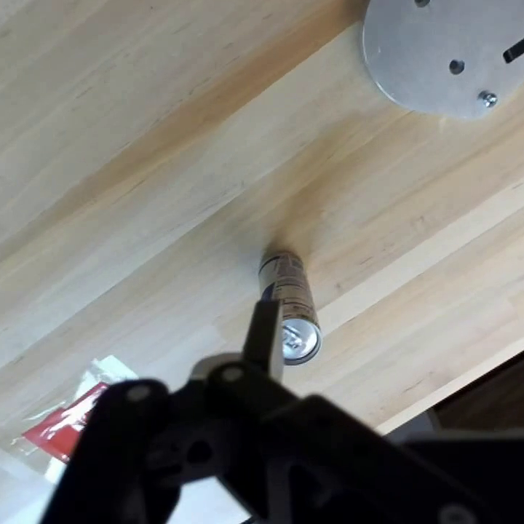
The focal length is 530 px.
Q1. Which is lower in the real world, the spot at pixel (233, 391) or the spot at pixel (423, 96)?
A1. spot at pixel (423, 96)

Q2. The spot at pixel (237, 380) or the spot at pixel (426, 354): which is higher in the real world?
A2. spot at pixel (237, 380)

